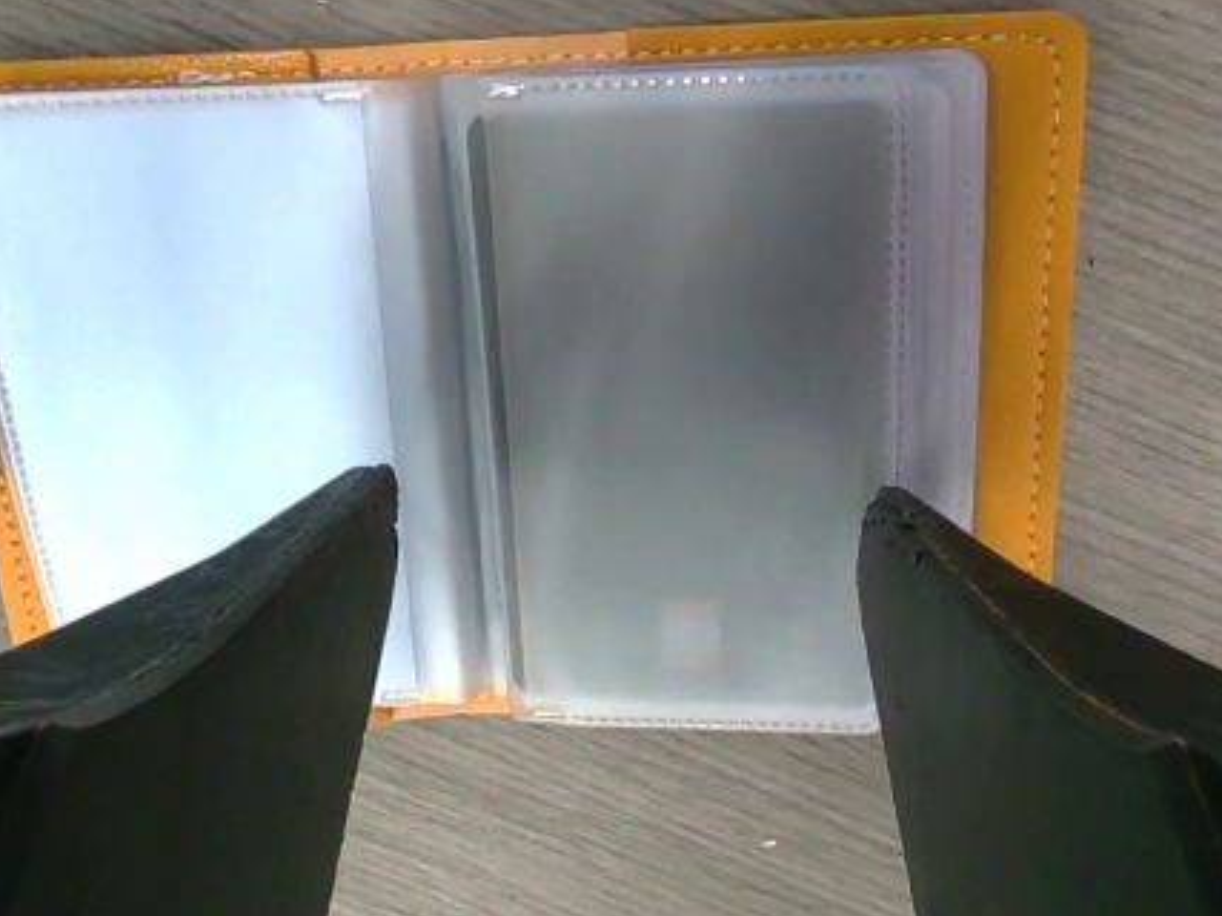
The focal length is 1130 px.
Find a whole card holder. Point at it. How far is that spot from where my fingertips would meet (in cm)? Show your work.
Where the fingertips would meet: at (621, 509), depth ≈ 14.9 cm
Whole card holder: at (653, 296), depth ≈ 15.2 cm
Forward = object depth - fingertip depth = 15.2 - 14.9 = 0.3 cm
Right of the fingertips ≈ 0.4 cm
Down from the fingertips ≈ -2.8 cm
Distance = √(forward² + right² + down²) = √(0.3² + 0.4² + (-2.8)²) = 2.8 cm
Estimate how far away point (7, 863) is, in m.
0.061
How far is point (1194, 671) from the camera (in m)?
0.086
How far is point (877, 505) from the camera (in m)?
0.144
